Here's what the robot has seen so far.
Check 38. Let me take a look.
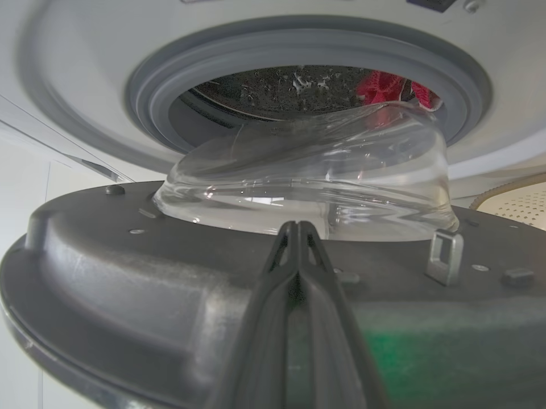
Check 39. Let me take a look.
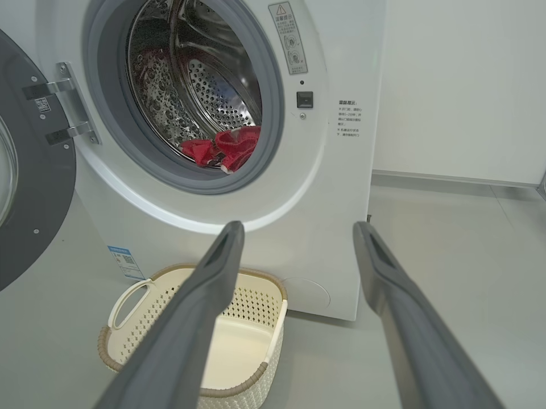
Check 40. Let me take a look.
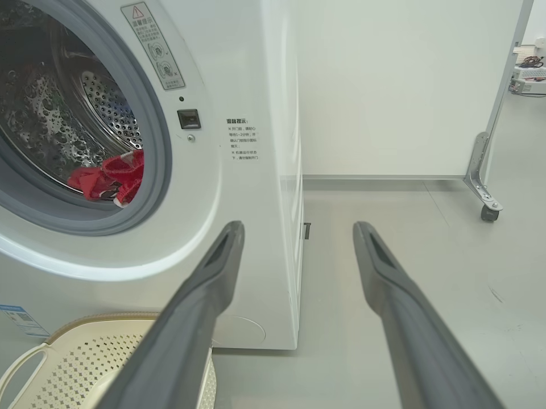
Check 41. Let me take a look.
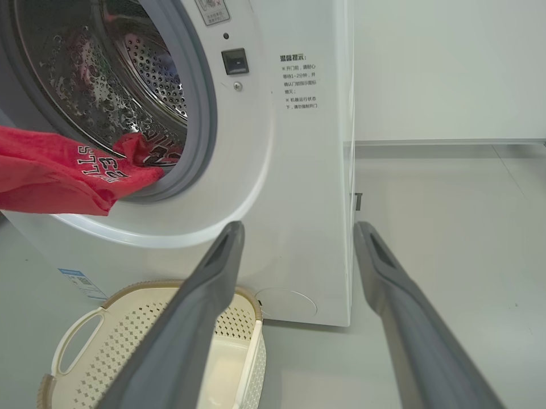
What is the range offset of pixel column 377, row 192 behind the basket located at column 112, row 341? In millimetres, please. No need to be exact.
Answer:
roughly 304 millimeters
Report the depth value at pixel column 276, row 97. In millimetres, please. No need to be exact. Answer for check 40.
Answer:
roughly 268 millimeters
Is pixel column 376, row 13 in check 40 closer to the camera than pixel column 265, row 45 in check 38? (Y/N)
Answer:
N
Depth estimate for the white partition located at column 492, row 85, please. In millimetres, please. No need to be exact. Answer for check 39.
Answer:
roughly 702 millimeters
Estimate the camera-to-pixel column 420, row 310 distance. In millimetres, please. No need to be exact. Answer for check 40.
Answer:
roughly 65 millimeters
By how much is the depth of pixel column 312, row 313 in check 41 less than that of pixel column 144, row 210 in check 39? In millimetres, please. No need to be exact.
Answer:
80 millimeters
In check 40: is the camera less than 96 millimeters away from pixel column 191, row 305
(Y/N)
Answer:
Y
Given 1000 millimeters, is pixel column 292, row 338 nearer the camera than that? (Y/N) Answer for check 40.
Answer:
Y
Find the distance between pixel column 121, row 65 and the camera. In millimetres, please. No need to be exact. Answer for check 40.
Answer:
roughly 264 millimeters
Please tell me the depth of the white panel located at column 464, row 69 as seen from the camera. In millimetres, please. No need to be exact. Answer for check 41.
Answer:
roughly 653 millimeters
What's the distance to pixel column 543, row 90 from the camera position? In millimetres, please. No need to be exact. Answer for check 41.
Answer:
roughly 634 millimeters
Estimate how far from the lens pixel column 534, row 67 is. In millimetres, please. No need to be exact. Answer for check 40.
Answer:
roughly 1978 millimeters
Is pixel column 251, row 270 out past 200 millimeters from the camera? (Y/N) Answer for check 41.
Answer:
Y
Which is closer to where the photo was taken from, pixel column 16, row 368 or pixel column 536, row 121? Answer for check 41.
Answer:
pixel column 16, row 368
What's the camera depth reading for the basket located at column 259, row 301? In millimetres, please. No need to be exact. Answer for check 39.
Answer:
roughly 547 millimeters
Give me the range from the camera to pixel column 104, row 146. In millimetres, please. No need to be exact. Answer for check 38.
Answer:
roughly 318 millimeters
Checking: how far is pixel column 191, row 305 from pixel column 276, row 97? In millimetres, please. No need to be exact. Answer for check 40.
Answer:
roughly 238 millimeters
